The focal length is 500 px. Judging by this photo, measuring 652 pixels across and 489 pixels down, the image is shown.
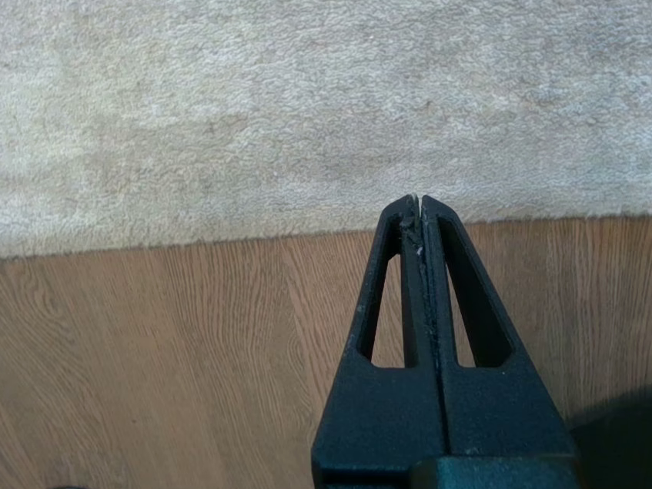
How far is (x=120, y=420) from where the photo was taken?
2.103 ft

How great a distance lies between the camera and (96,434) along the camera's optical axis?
0.658m

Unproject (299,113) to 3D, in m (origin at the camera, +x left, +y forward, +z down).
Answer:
(0.023, 0.431, -0.114)

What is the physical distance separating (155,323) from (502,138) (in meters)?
0.417

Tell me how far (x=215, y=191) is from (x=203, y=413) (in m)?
0.296

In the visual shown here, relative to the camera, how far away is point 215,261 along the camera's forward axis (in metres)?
0.520

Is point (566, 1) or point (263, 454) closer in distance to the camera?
point (566, 1)

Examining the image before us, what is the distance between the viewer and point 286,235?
490 mm

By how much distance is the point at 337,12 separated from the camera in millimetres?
392

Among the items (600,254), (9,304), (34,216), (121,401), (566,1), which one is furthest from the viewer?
(121,401)

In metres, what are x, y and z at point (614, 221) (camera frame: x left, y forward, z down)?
(-0.271, 0.438, -0.022)

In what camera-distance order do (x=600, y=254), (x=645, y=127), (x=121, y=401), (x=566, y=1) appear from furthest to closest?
(x=121, y=401)
(x=600, y=254)
(x=645, y=127)
(x=566, y=1)

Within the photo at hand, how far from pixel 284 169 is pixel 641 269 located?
0.359 m

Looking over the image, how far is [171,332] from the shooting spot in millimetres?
572

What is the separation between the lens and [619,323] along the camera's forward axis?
0.481m

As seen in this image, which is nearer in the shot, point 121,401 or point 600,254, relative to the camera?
point 600,254

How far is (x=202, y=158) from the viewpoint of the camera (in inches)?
18.24

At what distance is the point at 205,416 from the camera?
24.37 inches

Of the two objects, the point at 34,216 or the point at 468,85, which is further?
the point at 34,216

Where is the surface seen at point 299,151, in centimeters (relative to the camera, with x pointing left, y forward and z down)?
(2.3, 44.6, -8.3)

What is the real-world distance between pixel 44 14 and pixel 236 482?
1.863 feet

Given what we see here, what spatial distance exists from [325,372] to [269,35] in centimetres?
35.5

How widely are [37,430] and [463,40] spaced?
26.98 inches
